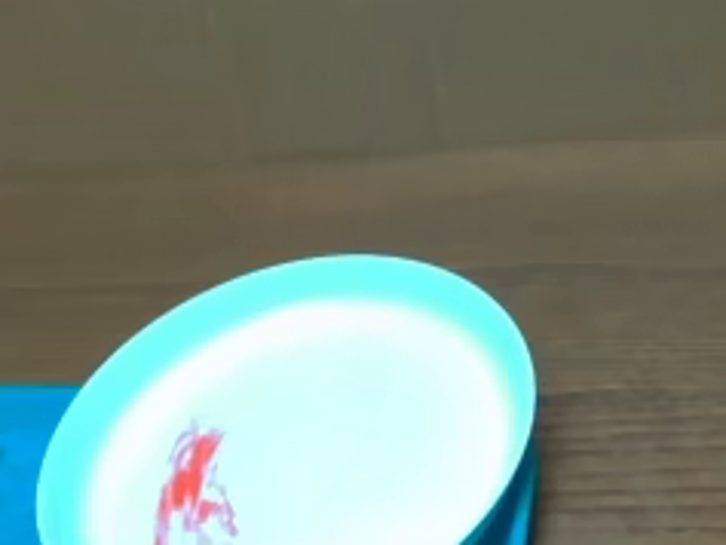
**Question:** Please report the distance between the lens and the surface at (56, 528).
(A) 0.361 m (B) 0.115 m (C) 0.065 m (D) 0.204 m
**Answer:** (A)

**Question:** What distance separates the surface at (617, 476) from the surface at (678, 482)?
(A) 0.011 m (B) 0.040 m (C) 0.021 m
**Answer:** (C)

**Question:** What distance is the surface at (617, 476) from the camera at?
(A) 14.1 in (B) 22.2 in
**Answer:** (A)

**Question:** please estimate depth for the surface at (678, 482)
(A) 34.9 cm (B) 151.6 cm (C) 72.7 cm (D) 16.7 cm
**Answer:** (A)

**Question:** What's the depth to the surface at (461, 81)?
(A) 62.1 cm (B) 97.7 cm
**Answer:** (A)

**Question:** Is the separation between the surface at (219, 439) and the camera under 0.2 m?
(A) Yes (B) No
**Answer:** (B)

